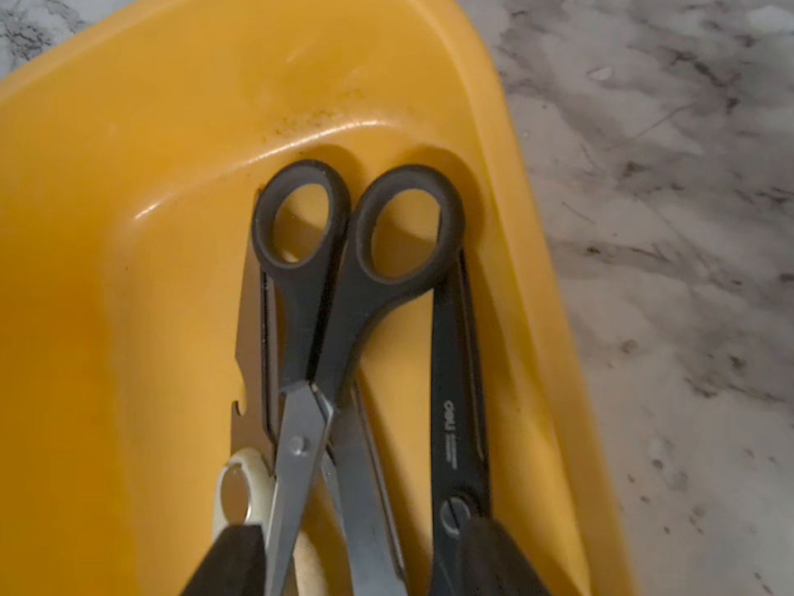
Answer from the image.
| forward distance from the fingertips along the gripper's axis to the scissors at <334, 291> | 70 mm. |
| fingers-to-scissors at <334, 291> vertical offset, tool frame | Up by 8 mm. |
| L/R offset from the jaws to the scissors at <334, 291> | Left by 4 mm. |
